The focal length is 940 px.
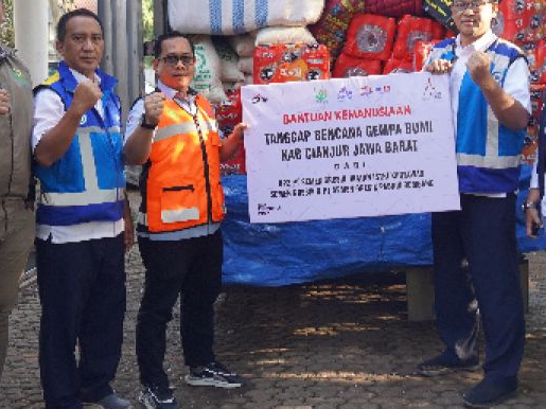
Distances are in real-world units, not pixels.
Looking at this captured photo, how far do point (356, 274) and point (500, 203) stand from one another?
3.91ft

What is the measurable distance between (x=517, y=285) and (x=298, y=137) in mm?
1150

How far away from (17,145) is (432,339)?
8.08ft

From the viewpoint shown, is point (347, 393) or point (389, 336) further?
point (389, 336)

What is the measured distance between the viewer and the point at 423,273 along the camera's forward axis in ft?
16.3

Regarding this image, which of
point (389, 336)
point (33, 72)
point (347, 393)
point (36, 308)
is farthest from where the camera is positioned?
point (33, 72)

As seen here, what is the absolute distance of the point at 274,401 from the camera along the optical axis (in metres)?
4.08

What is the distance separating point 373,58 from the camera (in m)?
5.06

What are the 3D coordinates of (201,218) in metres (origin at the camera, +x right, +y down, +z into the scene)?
(-0.28, 0.05, 3.83)

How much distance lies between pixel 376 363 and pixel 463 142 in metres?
1.21

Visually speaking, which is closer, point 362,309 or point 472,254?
point 472,254

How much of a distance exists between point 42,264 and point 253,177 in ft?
3.53

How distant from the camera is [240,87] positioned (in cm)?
452

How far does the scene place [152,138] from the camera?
12.1ft

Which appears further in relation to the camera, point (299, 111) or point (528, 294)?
point (528, 294)

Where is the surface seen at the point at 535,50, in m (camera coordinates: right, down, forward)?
(1.32, -0.77, 4.63)

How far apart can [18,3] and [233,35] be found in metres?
4.50

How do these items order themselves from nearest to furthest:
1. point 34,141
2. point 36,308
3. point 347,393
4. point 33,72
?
point 34,141
point 347,393
point 36,308
point 33,72

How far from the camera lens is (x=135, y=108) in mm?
3792

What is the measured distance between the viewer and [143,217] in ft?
12.5

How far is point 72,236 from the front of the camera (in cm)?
354

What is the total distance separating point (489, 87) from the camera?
3604 mm

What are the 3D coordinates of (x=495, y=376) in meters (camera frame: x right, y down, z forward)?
(0.91, 0.70, 3.90)
